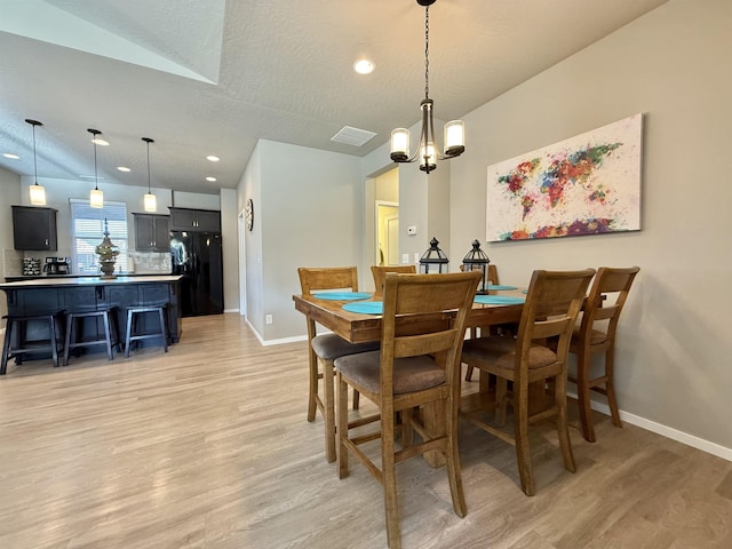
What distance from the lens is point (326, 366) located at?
1.54 m

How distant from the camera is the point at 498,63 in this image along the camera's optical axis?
229cm

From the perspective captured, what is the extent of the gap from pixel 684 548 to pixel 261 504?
168 cm

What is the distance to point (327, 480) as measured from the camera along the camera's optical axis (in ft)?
4.80

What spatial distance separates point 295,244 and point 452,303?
3228 mm

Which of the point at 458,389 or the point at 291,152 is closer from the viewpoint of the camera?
the point at 458,389

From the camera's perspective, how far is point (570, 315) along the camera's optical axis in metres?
1.47

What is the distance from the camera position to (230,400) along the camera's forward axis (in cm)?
231

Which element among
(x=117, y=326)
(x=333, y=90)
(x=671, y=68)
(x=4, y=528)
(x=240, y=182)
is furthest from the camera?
(x=240, y=182)

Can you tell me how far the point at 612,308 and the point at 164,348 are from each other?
446 centimetres

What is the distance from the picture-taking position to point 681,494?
1.36 m

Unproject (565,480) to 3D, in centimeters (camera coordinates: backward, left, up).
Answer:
(-144, -98, -101)

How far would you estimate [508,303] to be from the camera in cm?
149

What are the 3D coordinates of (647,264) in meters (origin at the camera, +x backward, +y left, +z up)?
(-1.87, -1.79, 0.06)

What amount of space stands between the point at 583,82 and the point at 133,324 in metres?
5.21

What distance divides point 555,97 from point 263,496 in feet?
10.7

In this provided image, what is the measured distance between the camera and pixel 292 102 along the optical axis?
9.29 feet

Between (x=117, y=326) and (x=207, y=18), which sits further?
(x=117, y=326)

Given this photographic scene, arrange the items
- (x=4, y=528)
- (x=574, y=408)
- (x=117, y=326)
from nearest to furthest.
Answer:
1. (x=4, y=528)
2. (x=574, y=408)
3. (x=117, y=326)

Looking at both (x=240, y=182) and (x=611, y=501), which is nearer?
(x=611, y=501)

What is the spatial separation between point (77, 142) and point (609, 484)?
604 centimetres

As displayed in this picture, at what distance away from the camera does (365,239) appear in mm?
4449

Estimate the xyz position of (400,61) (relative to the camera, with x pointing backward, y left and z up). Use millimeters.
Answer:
(-2252, -267, 1634)
